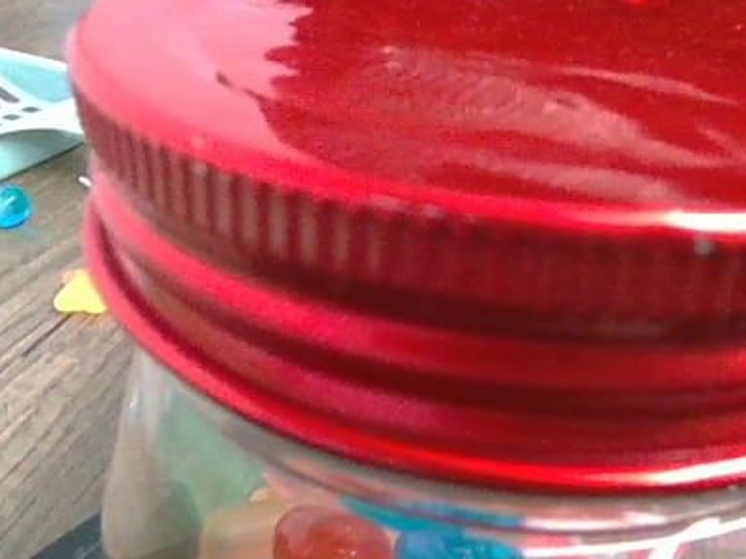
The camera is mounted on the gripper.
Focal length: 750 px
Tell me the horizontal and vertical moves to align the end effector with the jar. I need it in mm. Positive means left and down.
[-3, -53]
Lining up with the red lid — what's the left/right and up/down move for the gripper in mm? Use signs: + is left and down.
[-4, -56]
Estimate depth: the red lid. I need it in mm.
39
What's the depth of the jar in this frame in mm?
41
